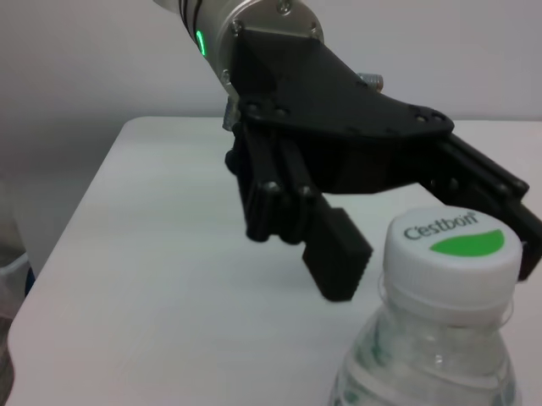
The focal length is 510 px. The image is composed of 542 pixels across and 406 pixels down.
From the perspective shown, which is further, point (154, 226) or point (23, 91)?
point (23, 91)

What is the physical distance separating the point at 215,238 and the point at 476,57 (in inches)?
17.00

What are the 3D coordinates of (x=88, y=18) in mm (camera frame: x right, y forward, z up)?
(-233, 641, 231)

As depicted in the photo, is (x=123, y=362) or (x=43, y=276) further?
(x=43, y=276)

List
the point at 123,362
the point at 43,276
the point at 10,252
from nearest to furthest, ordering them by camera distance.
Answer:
the point at 123,362 < the point at 43,276 < the point at 10,252

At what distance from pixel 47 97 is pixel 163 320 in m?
0.447

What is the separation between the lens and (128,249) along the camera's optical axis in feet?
1.546

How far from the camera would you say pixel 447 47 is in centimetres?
66.6

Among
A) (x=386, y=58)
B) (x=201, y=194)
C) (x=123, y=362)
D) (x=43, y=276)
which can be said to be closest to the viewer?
(x=123, y=362)

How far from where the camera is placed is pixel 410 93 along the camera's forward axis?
0.705m

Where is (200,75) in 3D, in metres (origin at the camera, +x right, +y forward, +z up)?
(-0.102, 0.687, 0.172)

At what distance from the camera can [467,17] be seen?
644 mm

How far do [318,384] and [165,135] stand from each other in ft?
1.377

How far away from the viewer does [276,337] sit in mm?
385

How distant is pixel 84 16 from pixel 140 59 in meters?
0.081

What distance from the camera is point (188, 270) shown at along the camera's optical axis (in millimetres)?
448

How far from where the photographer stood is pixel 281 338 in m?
0.385

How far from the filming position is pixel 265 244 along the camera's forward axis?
1.580 ft

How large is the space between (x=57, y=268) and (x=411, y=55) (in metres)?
0.496

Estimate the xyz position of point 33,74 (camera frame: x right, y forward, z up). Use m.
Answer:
(-0.320, 0.683, 0.172)

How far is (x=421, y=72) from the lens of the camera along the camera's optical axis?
0.686 metres

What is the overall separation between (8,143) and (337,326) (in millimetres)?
591
